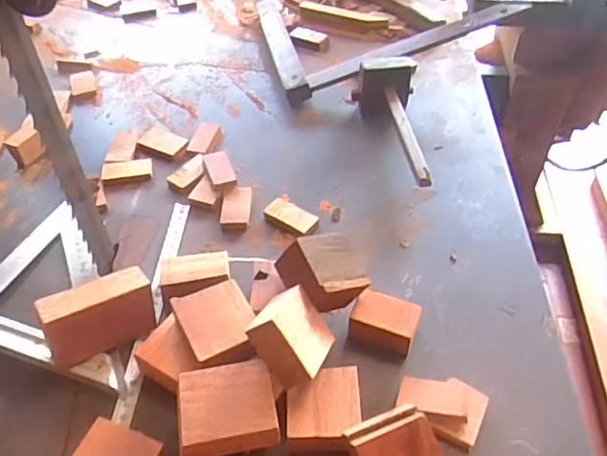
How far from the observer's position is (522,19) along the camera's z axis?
45.68 inches

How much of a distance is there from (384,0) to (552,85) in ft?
2.142

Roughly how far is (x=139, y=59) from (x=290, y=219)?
0.413m

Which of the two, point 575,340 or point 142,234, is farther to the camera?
point 575,340

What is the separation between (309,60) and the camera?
84.2 cm

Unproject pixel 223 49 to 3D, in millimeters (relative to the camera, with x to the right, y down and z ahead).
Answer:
(-120, -269, 848)

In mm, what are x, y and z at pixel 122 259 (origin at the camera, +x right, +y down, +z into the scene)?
(-181, 31, 562)

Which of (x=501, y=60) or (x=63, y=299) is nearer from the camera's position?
(x=63, y=299)

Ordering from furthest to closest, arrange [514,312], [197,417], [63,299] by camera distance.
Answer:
[514,312] → [63,299] → [197,417]

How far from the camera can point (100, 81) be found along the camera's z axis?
78.6 cm

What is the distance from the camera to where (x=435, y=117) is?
727mm

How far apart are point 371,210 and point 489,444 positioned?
266 mm

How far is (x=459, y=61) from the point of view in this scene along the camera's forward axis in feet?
2.669

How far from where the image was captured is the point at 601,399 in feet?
4.347

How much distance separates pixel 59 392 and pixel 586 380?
4.263ft

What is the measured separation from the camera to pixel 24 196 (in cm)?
62.2

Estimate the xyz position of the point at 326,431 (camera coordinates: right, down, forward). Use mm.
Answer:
(17, 147, 407)

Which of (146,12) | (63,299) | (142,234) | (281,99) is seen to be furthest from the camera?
(146,12)

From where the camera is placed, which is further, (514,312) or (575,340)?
(575,340)

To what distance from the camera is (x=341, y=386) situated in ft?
1.414

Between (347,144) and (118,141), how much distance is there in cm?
27.8

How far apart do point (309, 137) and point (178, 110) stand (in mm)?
183

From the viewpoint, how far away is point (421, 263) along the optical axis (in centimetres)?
55.2
